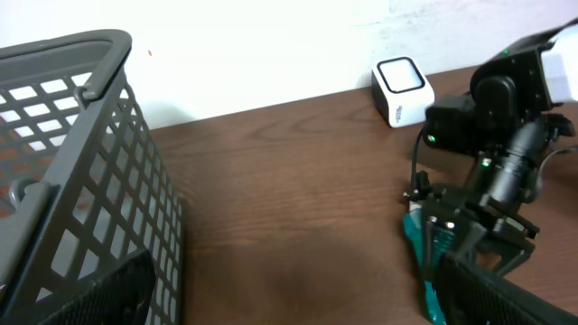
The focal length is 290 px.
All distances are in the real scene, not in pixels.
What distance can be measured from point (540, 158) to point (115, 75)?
426 millimetres

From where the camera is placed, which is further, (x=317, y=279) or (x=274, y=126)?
(x=274, y=126)

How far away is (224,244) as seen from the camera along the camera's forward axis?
1.412 feet

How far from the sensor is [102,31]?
319mm

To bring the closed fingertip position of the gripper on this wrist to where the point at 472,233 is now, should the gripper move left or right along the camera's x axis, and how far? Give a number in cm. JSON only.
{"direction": "right", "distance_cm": 17.8}

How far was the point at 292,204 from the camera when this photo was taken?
1.527 ft

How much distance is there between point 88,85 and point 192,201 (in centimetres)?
29.6

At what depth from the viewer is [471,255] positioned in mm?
288

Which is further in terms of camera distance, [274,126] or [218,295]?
[274,126]

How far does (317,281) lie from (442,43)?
1.873 feet

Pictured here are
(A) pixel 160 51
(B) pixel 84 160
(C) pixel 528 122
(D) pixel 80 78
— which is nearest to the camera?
(B) pixel 84 160

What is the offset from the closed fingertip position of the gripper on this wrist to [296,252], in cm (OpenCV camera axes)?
(0.8, 9.0, 30.9)

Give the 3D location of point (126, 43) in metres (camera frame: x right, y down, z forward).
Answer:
(-0.164, -0.119, 0.290)

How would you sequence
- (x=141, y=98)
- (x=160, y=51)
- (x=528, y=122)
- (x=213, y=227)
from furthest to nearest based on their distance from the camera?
(x=141, y=98) → (x=160, y=51) → (x=213, y=227) → (x=528, y=122)

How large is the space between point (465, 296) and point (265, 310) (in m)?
0.33

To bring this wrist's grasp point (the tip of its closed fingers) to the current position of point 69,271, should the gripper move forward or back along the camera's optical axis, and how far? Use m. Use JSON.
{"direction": "forward", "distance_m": 0.071}

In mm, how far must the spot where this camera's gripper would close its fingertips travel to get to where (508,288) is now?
58

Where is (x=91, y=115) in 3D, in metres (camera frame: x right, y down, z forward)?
(-0.150, -0.036, 0.219)

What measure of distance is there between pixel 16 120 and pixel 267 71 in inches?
16.47

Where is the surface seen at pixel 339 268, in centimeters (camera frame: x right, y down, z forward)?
(6.2, 13.7, 38.0)

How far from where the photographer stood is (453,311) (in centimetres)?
7.3

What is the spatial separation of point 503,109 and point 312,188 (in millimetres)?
282

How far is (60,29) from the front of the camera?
52.2 cm

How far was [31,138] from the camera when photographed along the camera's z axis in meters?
0.38

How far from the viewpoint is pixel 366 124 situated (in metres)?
0.58

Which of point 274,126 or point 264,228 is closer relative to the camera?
point 264,228

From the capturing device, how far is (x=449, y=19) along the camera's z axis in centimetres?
60.1
